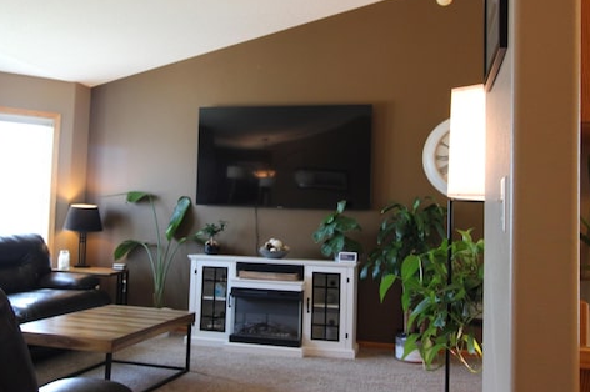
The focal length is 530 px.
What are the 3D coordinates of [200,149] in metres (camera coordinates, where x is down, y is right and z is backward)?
(-0.44, -0.89, -4.93)

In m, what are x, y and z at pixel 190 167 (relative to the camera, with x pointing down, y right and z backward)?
(-0.27, -1.01, -5.05)

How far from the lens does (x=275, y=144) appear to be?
4.77m

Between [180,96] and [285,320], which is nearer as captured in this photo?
[285,320]

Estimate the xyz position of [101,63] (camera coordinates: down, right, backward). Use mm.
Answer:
(-1232, -1787, -4769)

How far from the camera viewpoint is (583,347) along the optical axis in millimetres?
1011

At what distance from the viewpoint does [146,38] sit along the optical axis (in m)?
4.47

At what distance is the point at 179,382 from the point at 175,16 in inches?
110

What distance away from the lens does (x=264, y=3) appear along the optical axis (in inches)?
168

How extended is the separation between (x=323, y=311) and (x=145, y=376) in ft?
4.92

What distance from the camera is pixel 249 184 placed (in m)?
4.81

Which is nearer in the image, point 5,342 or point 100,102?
point 5,342

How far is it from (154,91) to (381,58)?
2.24 meters

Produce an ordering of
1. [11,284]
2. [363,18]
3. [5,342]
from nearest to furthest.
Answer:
[5,342]
[11,284]
[363,18]

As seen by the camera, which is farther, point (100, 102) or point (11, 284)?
point (100, 102)

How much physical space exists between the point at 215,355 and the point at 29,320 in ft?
4.55

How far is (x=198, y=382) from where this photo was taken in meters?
3.35

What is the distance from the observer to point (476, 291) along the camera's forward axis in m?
2.14

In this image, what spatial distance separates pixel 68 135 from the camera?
16.6 feet

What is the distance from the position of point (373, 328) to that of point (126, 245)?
2.40 metres

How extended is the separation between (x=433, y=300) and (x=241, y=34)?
3431mm

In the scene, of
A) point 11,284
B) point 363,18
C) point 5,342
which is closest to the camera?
point 5,342

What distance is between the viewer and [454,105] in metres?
2.05
